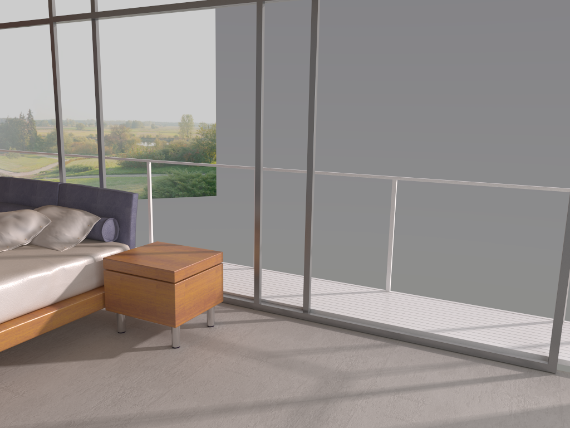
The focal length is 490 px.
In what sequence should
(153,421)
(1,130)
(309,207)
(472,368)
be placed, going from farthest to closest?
(1,130) > (309,207) > (472,368) > (153,421)

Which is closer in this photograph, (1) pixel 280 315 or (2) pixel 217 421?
(2) pixel 217 421

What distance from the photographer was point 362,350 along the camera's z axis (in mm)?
3369

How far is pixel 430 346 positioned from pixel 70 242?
271 centimetres

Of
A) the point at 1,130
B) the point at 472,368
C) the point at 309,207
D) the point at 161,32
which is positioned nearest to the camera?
the point at 472,368

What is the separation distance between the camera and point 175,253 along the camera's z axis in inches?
141

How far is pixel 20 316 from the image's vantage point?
3052 mm

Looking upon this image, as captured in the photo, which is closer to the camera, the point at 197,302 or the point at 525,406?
the point at 525,406

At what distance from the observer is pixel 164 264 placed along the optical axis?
3308mm

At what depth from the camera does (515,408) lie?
272cm

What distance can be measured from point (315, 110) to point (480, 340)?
1.98 meters

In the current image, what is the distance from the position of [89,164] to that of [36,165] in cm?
216

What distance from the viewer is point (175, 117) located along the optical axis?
77.8ft

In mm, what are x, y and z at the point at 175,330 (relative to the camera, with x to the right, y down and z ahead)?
(-737, 778, 3310)

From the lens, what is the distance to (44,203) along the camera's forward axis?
433 cm

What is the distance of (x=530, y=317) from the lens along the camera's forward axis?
150 inches

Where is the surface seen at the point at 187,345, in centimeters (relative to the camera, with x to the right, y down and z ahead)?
(-67, 90, 339)

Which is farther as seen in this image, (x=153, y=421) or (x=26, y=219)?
(x=26, y=219)

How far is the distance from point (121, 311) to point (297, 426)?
61.8 inches

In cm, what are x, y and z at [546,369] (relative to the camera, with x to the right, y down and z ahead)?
(165, 98, 311)

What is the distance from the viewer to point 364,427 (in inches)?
99.0

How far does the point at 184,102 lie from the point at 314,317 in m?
21.5

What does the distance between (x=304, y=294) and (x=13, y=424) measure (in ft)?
6.86
